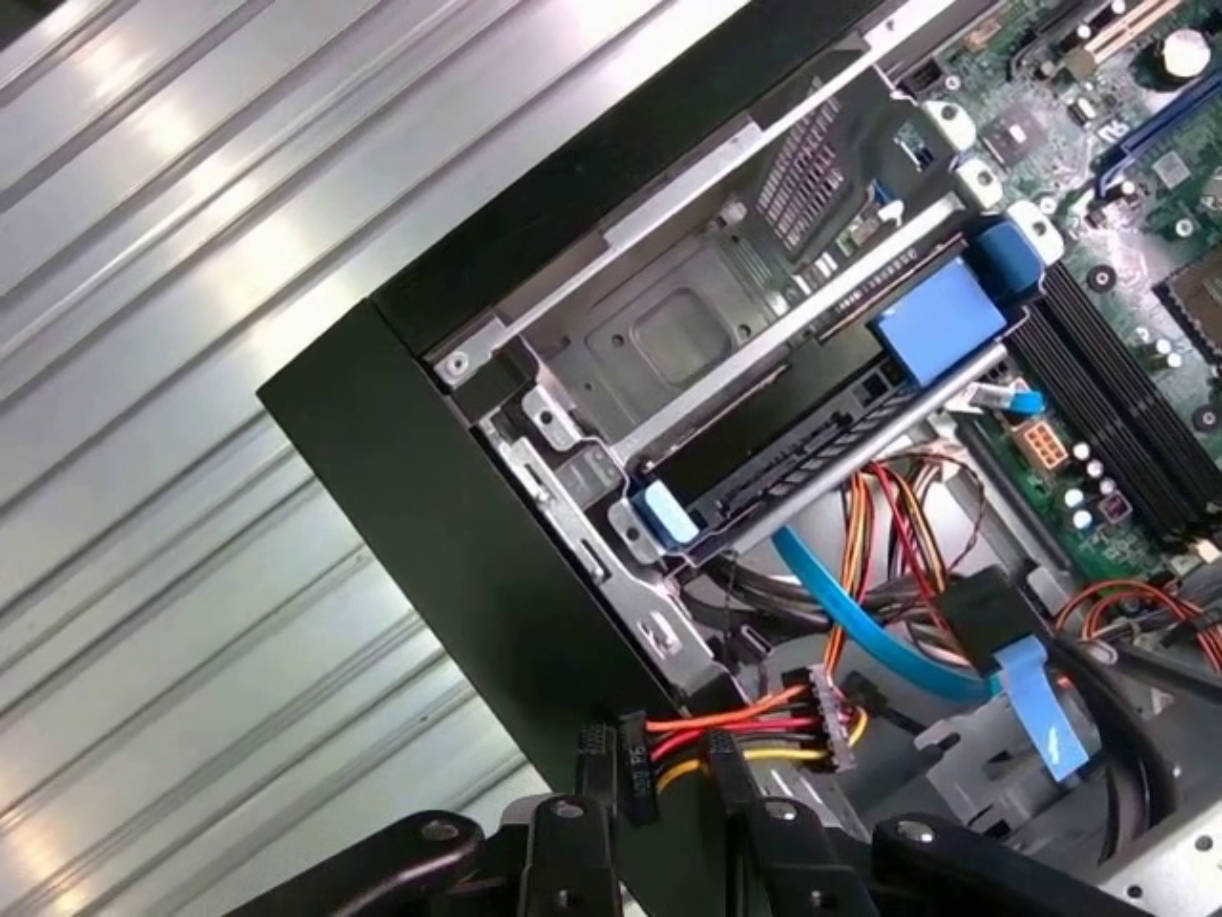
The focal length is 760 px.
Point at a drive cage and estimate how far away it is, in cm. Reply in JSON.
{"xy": [669, 333], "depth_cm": 34.6}
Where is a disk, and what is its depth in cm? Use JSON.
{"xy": [821, 457], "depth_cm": 20.1}
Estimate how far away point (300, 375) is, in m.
0.18
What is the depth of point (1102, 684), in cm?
26.3
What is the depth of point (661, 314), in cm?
34.6
